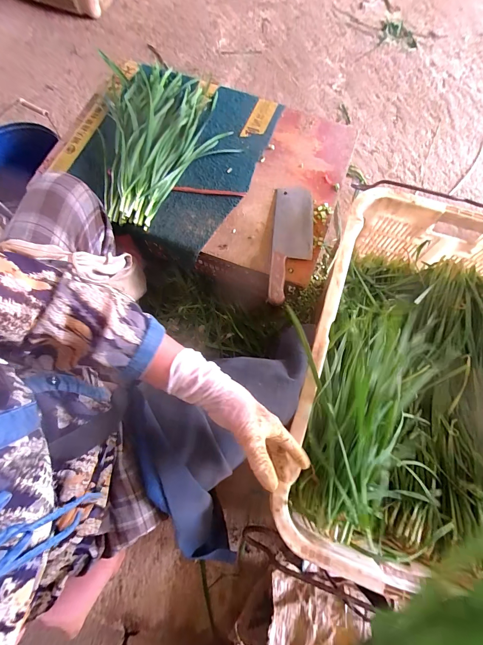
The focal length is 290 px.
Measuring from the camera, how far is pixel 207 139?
2.419 ft

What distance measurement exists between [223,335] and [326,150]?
1.796 ft

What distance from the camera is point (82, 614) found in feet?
1.491

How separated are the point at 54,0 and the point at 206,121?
1.468 meters

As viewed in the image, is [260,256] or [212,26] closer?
[260,256]

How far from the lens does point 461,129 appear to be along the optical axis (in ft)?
4.262

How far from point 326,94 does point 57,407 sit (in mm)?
1587

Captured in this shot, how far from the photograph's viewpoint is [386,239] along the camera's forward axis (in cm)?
72.8

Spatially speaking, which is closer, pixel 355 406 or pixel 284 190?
pixel 355 406

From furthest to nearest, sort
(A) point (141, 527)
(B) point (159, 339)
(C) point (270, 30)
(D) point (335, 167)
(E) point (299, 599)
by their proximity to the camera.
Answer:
1. (C) point (270, 30)
2. (D) point (335, 167)
3. (E) point (299, 599)
4. (A) point (141, 527)
5. (B) point (159, 339)

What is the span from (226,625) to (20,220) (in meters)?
0.938

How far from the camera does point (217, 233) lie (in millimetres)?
647

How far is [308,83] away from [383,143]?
433 millimetres

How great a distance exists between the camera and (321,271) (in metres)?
0.978

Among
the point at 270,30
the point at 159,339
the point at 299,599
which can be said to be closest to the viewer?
the point at 159,339

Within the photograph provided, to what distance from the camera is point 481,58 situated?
5.195 feet

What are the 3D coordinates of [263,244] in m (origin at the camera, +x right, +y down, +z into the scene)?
(0.050, -0.175, 0.645)

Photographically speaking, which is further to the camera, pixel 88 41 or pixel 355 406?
pixel 88 41

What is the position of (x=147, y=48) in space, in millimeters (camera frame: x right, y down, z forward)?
(-426, -1249, 1312)

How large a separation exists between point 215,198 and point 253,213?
96 mm

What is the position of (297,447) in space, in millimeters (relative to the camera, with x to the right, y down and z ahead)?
(72, 160, 369)

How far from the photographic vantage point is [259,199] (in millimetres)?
682

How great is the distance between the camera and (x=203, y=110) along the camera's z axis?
0.756 metres
